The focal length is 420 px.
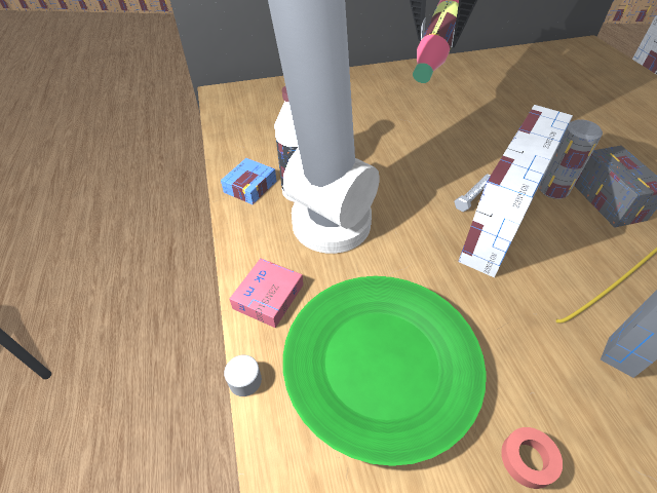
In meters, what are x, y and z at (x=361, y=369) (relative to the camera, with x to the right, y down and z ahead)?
(0.043, 0.159, 0.549)

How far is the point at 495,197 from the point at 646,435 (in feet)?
1.084

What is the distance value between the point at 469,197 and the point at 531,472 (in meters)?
0.438

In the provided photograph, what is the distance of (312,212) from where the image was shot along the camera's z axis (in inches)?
26.34

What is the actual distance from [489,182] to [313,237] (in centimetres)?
26.8

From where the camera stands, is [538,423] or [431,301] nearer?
[538,423]

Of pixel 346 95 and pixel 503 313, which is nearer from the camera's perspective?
pixel 346 95

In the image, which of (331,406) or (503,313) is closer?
(331,406)

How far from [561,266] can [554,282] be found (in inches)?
1.49

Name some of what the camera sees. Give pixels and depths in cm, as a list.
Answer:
- bottle [436, 40]: 67.9 cm
- box [512, 189]: 53.4 cm

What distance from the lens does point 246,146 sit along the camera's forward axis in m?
0.876

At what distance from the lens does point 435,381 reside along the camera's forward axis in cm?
53.7

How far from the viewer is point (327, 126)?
51.8 cm

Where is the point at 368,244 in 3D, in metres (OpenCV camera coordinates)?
(0.065, -0.003, 0.695)

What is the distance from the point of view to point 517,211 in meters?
0.548

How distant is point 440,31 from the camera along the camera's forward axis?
685 millimetres

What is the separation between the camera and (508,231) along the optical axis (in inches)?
22.73

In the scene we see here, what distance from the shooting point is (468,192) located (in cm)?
75.1
